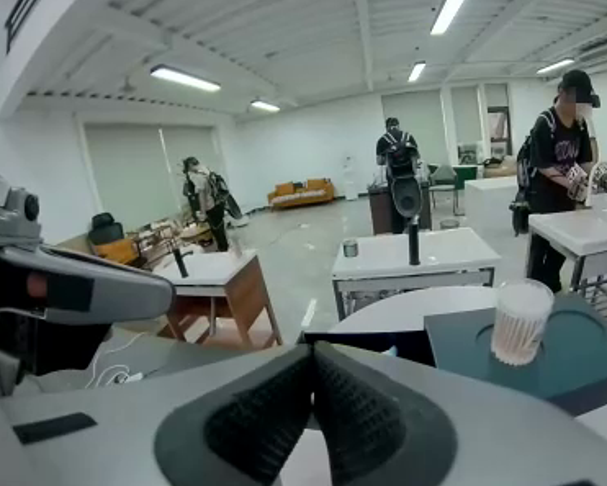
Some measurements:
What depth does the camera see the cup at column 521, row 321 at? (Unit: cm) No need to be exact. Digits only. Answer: 20
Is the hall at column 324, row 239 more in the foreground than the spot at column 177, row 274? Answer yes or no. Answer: no
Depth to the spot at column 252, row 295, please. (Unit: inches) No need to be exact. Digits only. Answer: 63
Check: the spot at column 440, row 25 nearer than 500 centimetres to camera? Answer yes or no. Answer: yes
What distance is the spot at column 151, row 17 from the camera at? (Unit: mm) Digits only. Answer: 1760
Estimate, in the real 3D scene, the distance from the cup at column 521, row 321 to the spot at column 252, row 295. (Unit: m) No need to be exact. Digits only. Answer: 1.52
